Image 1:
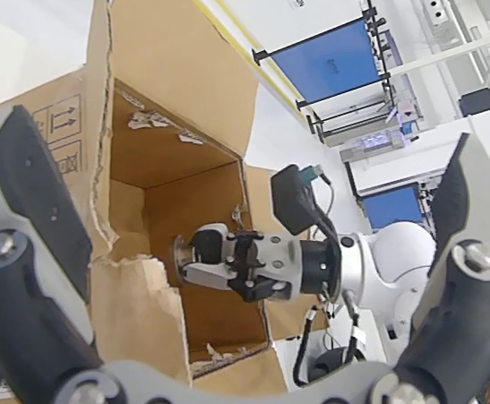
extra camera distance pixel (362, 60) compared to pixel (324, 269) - 3464 mm
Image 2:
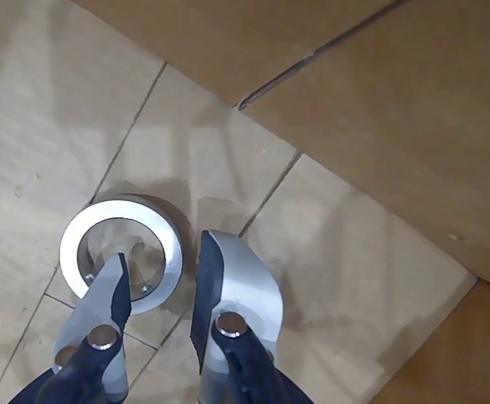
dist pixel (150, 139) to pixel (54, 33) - 56 mm
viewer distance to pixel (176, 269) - 118 mm
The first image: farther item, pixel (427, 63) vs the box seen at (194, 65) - Pixel (427, 63)
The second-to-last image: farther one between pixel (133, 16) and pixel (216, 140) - Pixel (216, 140)
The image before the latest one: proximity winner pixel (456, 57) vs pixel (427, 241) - Pixel (427, 241)
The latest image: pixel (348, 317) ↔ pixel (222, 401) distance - 108 mm
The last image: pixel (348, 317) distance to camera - 166 mm
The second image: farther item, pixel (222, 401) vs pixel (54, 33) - Pixel (54, 33)
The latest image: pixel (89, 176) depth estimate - 129 mm
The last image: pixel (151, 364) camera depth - 149 mm
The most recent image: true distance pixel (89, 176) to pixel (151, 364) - 98 mm
